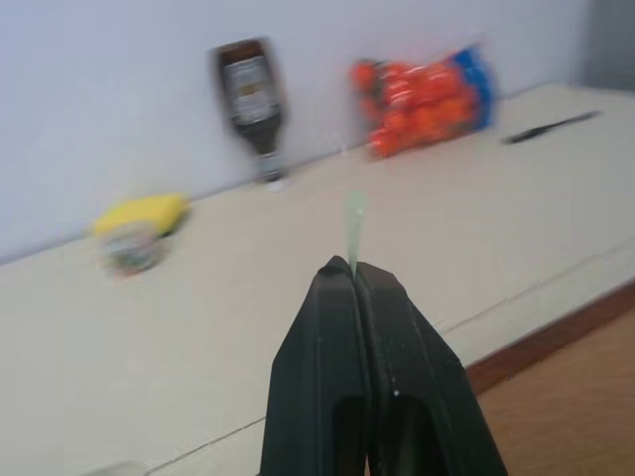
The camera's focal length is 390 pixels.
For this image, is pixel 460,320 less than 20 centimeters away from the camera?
no

